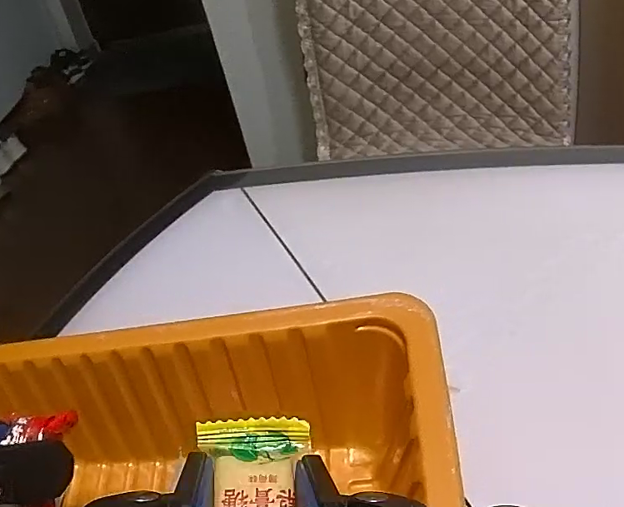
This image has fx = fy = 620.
Report the depth value at the yellow candy @ <256, 499>. Answer: Depth: 13.0 cm.
From the camera, how far is the surface at <216, 57>? Answer: The depth is 253.1 cm.
What's the depth of the surface at <609, 392> in this frame? Answer: The surface at <609, 392> sits about 26.8 cm away.
Less than 79 cm between the lens and the surface at <406, 271>? (Y/N) Answer: Y
Depth reading at the surface at <338, 29>? Answer: The surface at <338, 29> sits about 94.5 cm away.
Depth check: is the surface at <371, 434> in front of the surface at <50, 44> from the camera's point of view? (Y/N) Answer: Y
